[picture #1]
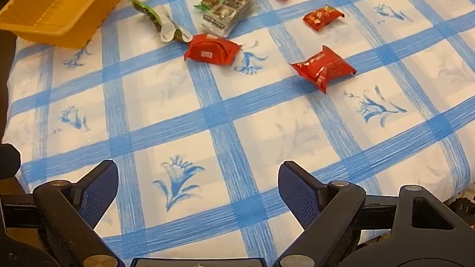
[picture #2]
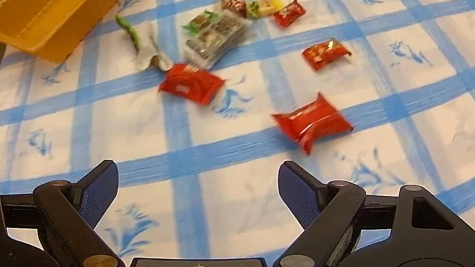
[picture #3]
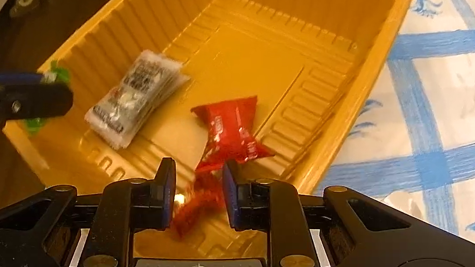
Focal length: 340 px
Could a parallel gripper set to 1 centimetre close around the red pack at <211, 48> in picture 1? no
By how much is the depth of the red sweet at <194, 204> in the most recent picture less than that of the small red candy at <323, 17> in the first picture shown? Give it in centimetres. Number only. 19.9
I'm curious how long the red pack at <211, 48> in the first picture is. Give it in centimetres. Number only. 6.1
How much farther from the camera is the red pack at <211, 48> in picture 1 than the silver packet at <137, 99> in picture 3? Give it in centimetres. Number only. 14.3
